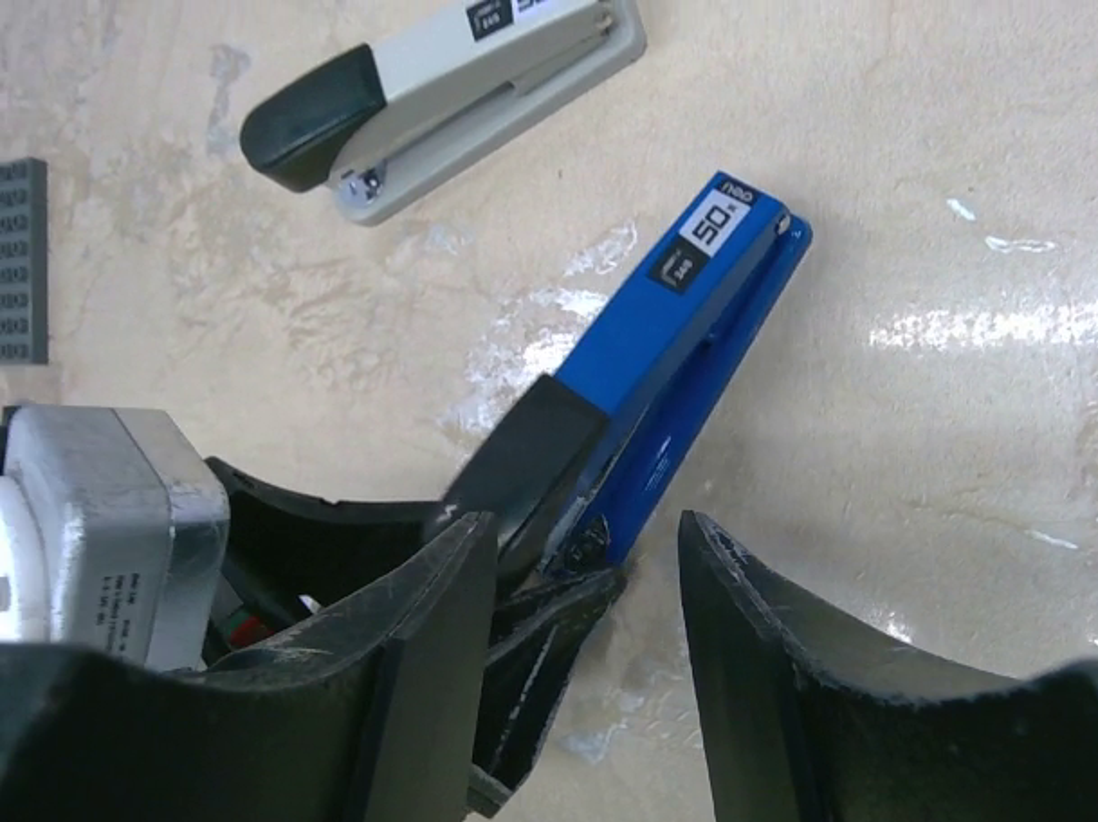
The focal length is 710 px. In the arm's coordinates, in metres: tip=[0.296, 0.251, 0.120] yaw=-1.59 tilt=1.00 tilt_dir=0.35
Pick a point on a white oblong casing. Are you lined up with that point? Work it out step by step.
White oblong casing: pixel (22, 548)
Where the gripper would land if it went straight down: (741, 503)
Error right in the picture ≈ -0.051 m
Error up in the picture ≈ 0.001 m
Picture right, in the arm's axes = (cos(yaw), sin(yaw)) = (cos(-1.59), sin(-1.59)) = (-0.019, -1.000)
Picture up, in the arm's axes = (-sin(yaw), cos(yaw)) = (1.000, -0.019)
Move = error right × picture right + error up × picture up = -0.051 × (-0.019, -1.000) + 0.001 × (1.000, -0.019) = (0.002, 0.051) m
Goal = tip + move = (0.296, 0.251) + (0.002, 0.051) = (0.298, 0.302) m
Distance to move = √(0.002² + 0.051²) = 0.051 m
Lined up (within 0.02 m)? 0.051 ≥ 0.02, so no
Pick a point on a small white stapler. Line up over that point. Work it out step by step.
Small white stapler: pixel (406, 109)
Where the gripper would land if it went straight down: (741, 503)
Error right in the picture ≈ -0.106 m
Error up in the picture ≈ 0.141 m
Picture right, in the arm's axes = (cos(yaw), sin(yaw)) = (cos(-1.59), sin(-1.59)) = (-0.019, -1.000)
Picture up, in the arm's axes = (-sin(yaw), cos(yaw)) = (1.000, -0.019)
Move = error right × picture right + error up × picture up = -0.106 × (-0.019, -1.000) + 0.141 × (1.000, -0.019) = (0.143, 0.103) m
Goal = tip + move = (0.296, 0.251) + (0.143, 0.103) = (0.439, 0.354) m
Distance to move = √(0.143² + 0.103²) = 0.176 m
Lined up before moving (within 0.02 m)? 0.176 ≥ 0.02, so no
